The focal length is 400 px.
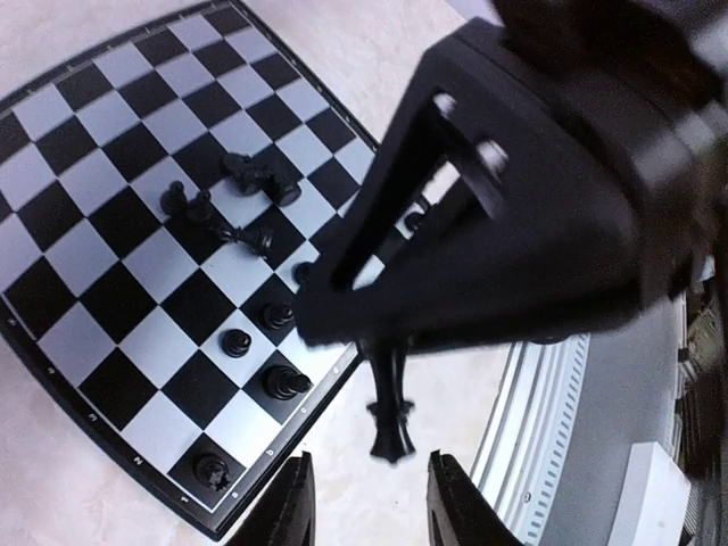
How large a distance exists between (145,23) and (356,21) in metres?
0.22

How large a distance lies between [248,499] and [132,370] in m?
0.09

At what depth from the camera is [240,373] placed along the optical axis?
208 millimetres

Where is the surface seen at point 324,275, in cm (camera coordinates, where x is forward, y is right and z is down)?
(9.3, -0.9, 0.1)

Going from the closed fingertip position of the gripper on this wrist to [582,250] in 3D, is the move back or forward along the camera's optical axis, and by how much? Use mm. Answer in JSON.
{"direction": "back", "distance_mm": 43}

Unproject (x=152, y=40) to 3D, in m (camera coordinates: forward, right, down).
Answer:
(0.223, -0.150, -0.165)

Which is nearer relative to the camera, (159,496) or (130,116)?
(159,496)

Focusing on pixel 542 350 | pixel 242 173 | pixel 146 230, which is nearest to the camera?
pixel 146 230

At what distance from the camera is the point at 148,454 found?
17.0 cm

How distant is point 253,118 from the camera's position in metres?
0.25

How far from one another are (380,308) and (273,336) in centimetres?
15.6

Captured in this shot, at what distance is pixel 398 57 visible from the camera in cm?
38.0

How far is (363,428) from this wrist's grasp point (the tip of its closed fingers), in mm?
170

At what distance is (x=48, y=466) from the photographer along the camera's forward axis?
150mm

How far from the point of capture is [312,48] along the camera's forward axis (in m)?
0.32

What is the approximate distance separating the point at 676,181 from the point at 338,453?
0.24 meters

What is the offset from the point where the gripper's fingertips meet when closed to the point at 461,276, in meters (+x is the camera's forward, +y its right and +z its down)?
(-0.027, 0.015, -0.050)

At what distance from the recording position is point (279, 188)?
238mm

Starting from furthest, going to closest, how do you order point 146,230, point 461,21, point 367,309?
point 461,21, point 146,230, point 367,309

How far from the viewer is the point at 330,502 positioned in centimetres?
23.0

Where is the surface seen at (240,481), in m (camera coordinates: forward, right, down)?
(0.191, -0.068, 0.113)

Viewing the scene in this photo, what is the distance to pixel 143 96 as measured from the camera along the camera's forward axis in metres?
0.21

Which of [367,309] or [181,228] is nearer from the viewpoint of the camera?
[367,309]

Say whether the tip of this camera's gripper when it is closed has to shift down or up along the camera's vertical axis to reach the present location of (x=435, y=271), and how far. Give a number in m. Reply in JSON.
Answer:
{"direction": "up", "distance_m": 0.051}

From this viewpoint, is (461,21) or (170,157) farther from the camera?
(461,21)

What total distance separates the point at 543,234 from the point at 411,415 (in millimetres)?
248

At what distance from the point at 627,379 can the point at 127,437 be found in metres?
0.58
